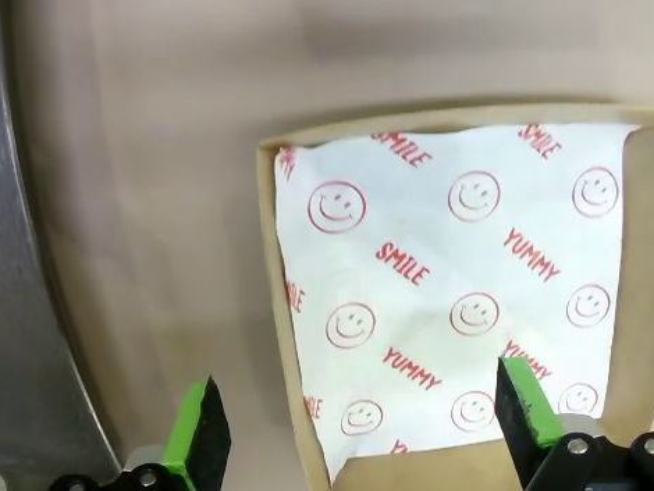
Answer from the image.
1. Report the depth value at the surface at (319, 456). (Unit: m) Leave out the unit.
0.177
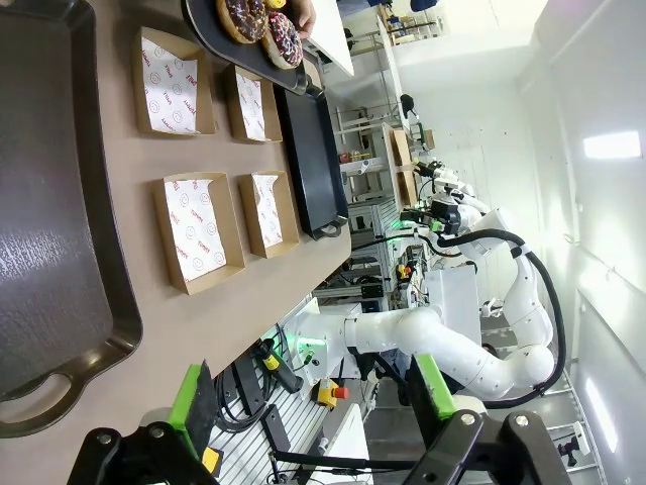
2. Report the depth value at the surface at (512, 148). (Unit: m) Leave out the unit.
4.106
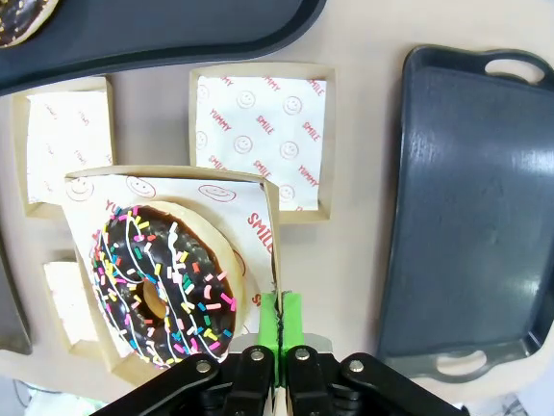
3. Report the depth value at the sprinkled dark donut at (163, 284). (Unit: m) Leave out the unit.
0.150
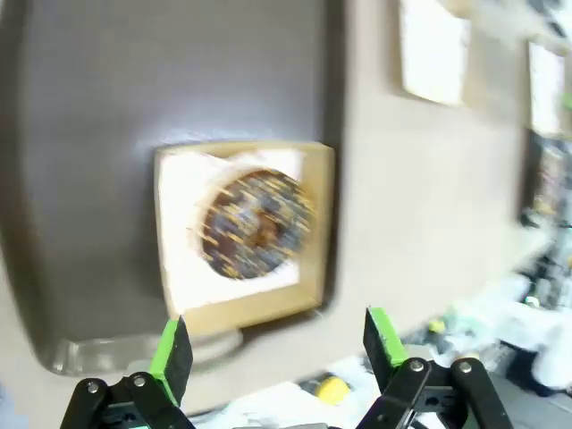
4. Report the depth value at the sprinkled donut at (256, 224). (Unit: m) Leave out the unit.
0.241
